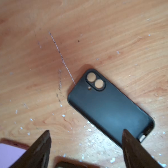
**Lateral offset direction of the empty black phone case at pixel x=109, y=107 relative to the TCP: left or right? Reply in plain English.**
Measured against the claw, the empty black phone case at pixel x=109, y=107 lies right.

**Robot, how far forward along the tool axis is the empty black phone case at pixel x=109, y=107 from your fingertips? (in inches) Reply in plain English.**
The forward distance from the fingertips along the gripper's pointing direction to the empty black phone case at pixel x=109, y=107 is 2.8 inches.

